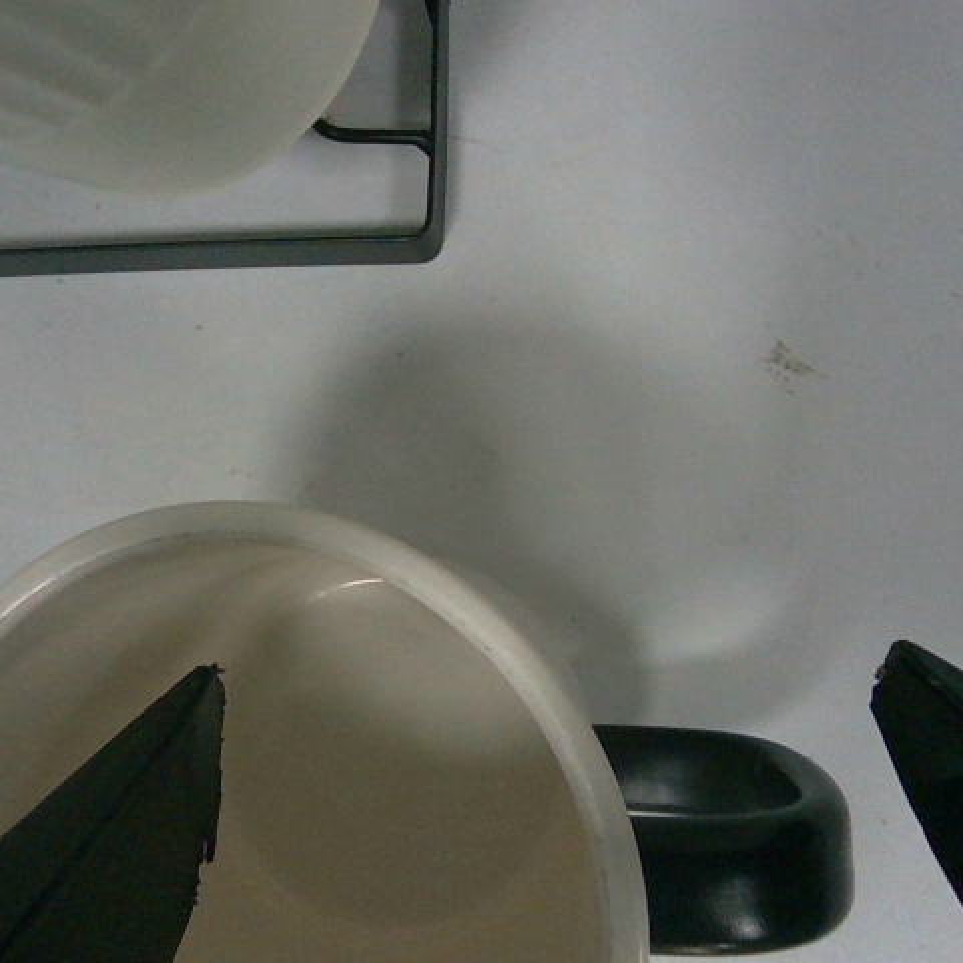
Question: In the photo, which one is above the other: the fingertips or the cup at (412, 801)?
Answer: In the photo, the fingertips are above the cup at (412, 801).

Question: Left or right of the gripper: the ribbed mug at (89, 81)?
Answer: Left.

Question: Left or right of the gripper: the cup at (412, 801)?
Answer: Left.

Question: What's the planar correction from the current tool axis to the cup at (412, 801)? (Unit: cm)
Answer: In the end effector's frame, pointing the fingers straight at the cup at (412, 801) calls for a shift of 1.6 cm left and 6.7 cm down.

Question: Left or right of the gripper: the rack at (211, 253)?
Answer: Left.

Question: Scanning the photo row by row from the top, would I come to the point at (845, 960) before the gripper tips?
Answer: No.

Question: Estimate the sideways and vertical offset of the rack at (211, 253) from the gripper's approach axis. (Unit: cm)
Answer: It's 6.5 cm left and 2.4 cm up in the gripper's frame.

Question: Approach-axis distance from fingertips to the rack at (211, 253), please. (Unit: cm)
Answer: About 11.6 cm, forward only.

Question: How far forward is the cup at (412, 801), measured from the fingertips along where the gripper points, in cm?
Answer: 3.4 cm ahead.

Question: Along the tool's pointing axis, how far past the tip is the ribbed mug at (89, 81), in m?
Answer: 0.019 m more.

